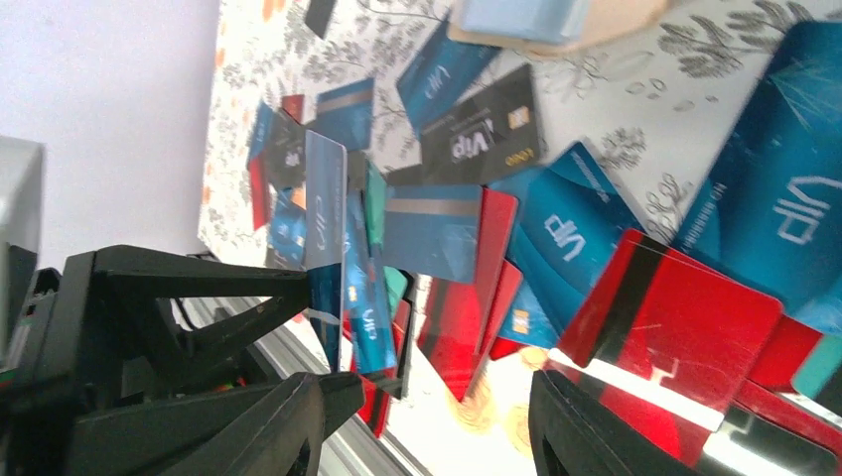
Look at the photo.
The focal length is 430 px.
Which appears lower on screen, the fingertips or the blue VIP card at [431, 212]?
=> the fingertips
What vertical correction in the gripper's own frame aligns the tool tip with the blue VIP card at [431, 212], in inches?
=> down by 0.9 inches
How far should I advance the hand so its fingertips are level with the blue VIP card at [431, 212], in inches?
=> around 6.7 inches
